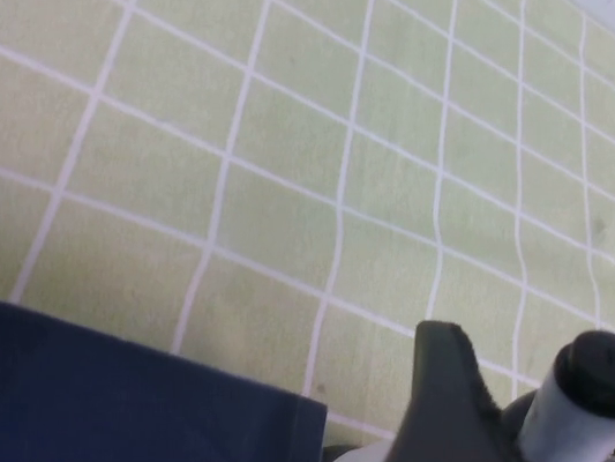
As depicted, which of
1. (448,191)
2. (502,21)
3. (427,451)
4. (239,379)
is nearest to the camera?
(427,451)

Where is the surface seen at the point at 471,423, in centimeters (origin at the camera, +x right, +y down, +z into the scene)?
(1.8, 2.2, 7.8)

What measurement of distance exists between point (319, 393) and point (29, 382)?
12.0cm

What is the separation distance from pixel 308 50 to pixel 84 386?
0.192 metres

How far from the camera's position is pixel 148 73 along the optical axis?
246mm

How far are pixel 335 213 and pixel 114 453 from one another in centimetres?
14.8

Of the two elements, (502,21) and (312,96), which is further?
(502,21)

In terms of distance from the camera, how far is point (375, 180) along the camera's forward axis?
283 mm

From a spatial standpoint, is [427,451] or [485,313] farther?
[485,313]

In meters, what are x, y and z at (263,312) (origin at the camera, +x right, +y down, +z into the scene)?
(-0.015, 0.027, 0.235)

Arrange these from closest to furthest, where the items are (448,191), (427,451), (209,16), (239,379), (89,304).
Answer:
(427,451) → (239,379) → (89,304) → (209,16) → (448,191)

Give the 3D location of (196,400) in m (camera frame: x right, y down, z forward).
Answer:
(-0.023, 0.035, 0.146)

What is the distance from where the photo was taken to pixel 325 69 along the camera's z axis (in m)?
0.292

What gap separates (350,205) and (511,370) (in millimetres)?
96

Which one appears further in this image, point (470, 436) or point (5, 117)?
point (5, 117)

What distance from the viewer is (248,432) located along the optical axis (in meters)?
0.149

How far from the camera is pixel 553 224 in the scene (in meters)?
0.334

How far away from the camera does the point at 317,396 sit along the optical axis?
0.234m

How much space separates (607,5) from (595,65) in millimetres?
50

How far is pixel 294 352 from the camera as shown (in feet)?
0.772

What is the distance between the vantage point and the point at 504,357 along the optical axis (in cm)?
28.5

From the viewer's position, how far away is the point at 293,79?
281 mm

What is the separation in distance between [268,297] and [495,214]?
12.9 centimetres
